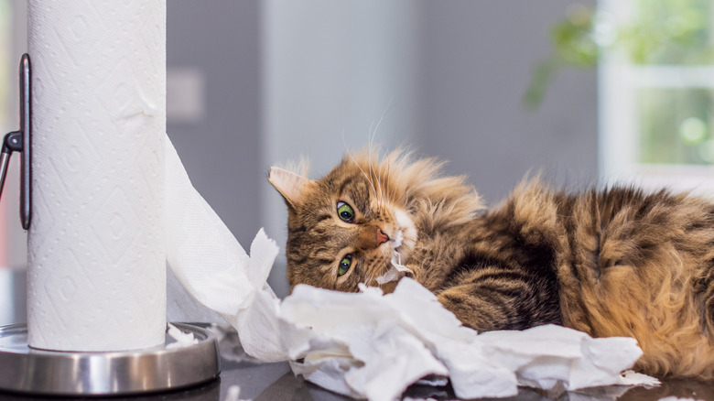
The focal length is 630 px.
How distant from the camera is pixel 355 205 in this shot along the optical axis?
1231mm

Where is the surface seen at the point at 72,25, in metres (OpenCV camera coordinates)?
(-0.30, -0.18, 0.66)

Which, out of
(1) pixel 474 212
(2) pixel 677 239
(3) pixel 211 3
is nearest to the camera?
(2) pixel 677 239

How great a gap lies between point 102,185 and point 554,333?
54 cm

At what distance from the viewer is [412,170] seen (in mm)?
1306

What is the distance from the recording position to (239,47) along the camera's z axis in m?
2.39

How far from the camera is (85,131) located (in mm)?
666

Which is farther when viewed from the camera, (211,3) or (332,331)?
(211,3)

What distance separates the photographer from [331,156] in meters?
2.98

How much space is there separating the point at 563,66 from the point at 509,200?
294cm

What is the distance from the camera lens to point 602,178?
1.25 meters

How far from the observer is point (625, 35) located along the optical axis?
3.79 meters

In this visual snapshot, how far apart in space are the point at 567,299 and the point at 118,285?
0.64m

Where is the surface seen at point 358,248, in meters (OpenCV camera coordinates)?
(0.00, 0.09, 1.15)

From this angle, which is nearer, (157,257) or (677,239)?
(157,257)

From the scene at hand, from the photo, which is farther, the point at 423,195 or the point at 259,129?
the point at 259,129

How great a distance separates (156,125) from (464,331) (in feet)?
1.39

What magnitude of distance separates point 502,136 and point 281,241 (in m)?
2.16

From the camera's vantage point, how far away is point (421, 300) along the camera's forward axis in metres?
0.72

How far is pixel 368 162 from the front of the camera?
1.33 meters

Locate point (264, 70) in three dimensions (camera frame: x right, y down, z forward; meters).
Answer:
(-0.35, -0.49, 2.38)

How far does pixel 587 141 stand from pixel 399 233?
10.4 feet

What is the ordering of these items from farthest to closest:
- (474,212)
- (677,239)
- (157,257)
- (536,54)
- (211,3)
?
1. (536,54)
2. (211,3)
3. (474,212)
4. (677,239)
5. (157,257)
